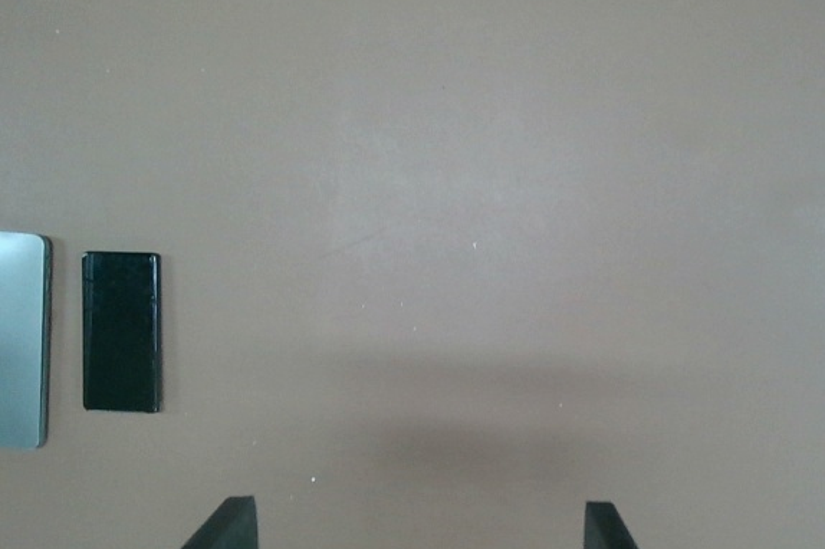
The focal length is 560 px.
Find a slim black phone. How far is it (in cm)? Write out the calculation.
Position in the image: (122, 360)
Endpoints: (121, 251), (123, 409)
Span in pixels = sqrt((123 - 121)^2 + (409 - 251)^2) = 158 px
Physical span ≈ 15.6 cm
Distance from the camera = focal length * physical span / span in pixels = 560 * 15.6 / 158 = 55.3 cm
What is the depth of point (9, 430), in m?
0.550
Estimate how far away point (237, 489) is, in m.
0.559
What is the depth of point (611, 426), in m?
0.555
